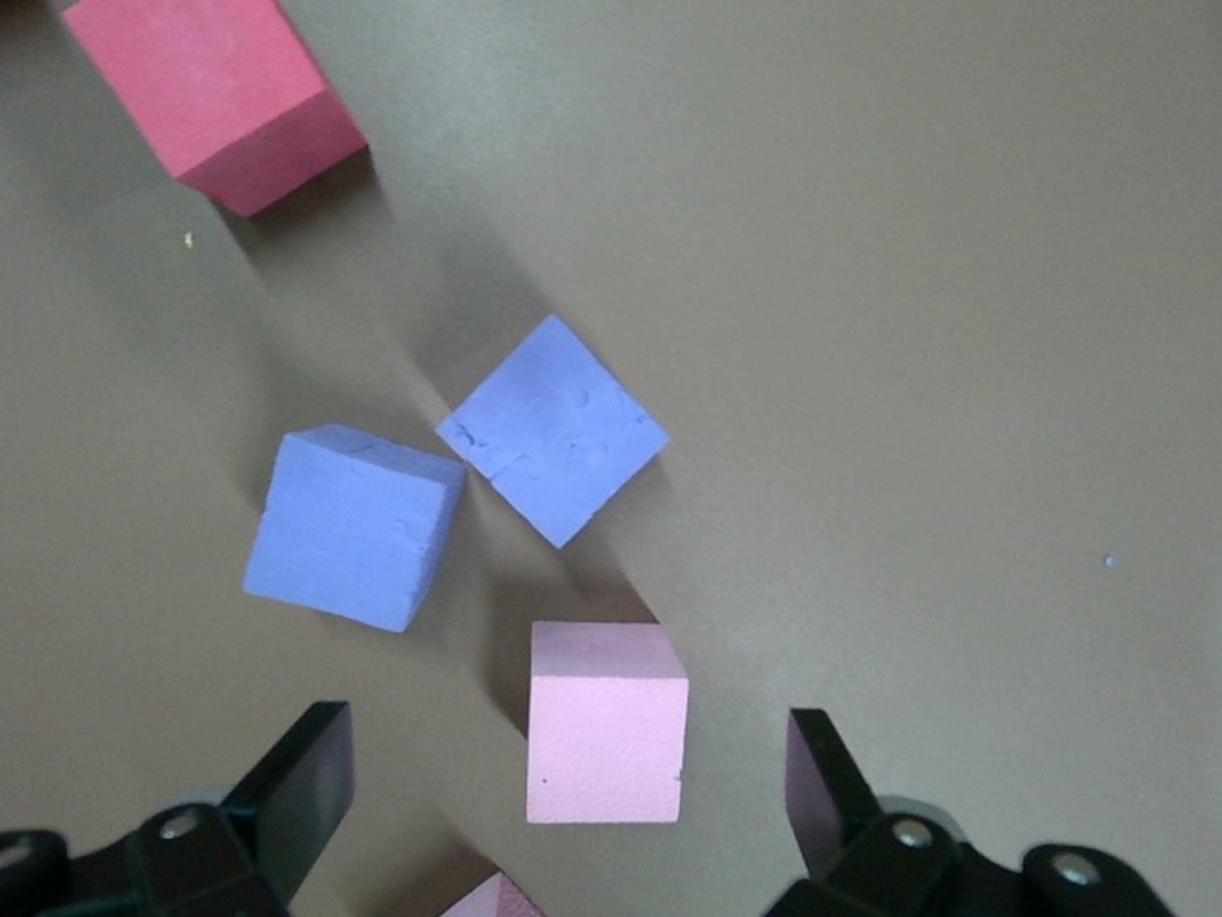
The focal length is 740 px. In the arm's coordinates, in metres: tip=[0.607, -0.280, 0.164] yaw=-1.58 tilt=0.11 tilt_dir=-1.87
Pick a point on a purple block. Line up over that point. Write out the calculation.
Purple block: pixel (554, 430)
Going straight down, the gripper lands at: (555, 560)
Error right in the picture ≈ -0.001 m
Error up in the picture ≈ 0.063 m
Picture right, in the arm's axes = (cos(yaw), sin(yaw)) = (cos(-1.58), sin(-1.58)) = (-0.009, -1.000)
Picture up, in the arm's axes = (-sin(yaw), cos(yaw)) = (1.000, -0.009)
Move = error right * picture right + error up * picture up = -0.001 * (-0.009, -1.000) + 0.063 * (1.000, -0.009) = (0.063, 0.000) m
Goal = tip + move = (0.607, -0.280) + (0.063, 0.000) = (0.670, -0.280) m
Length of the move = sqrt(0.063^2 + 0.000^2) = 0.063 m
Lined up before moving (within 0.02 m)? 0.063 >= 0.02, so no
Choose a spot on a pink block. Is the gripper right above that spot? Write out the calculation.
Pink block: pixel (218, 81)
Going straight down, the gripper lands at: (555, 560)
Error right in the picture ≈ -0.108 m
Error up in the picture ≈ 0.180 m
Picture right, in the arm's axes = (cos(yaw), sin(yaw)) = (cos(-1.58), sin(-1.58)) = (-0.009, -1.000)
Picture up, in the arm's axes = (-sin(yaw), cos(yaw)) = (1.000, -0.009)
Move = error right * picture right + error up * picture up = -0.108 * (-0.009, -1.000) + 0.180 * (1.000, -0.009) = (0.181, 0.106) m
Goal = tip + move = (0.607, -0.280) + (0.181, 0.106) = (0.788, -0.174) m
Length of the move = sqrt(0.181^2 + 0.106^2) = 0.210 m
Lined up (within 0.02 m)? 0.210 >= 0.02, so no
